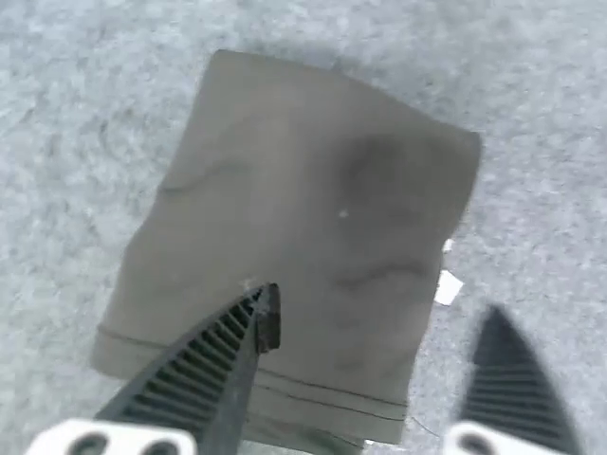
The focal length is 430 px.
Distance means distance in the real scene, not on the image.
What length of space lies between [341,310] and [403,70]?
0.558 ft

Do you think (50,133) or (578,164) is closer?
(50,133)

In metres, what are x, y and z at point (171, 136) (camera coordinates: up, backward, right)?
(0.055, -0.261, -0.086)

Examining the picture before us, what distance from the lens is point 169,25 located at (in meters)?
0.26

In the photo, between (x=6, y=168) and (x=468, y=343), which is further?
(x=468, y=343)

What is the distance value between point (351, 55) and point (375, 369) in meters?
0.20

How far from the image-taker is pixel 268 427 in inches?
7.91

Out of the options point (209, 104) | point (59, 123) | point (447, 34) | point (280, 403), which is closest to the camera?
point (280, 403)

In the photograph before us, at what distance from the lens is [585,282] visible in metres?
0.33

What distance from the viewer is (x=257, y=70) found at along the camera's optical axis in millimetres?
226

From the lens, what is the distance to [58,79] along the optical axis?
0.811ft

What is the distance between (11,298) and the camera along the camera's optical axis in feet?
0.81

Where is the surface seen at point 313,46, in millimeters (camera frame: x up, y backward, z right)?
(116, -275, 0)

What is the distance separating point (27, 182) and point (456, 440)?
0.26 m

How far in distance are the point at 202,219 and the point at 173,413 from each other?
0.14 meters

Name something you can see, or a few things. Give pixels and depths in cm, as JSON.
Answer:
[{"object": "olive shirt", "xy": [313, 227], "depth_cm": 22.1}]

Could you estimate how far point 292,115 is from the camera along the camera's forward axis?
22.3 centimetres

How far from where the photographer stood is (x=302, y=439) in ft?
0.66
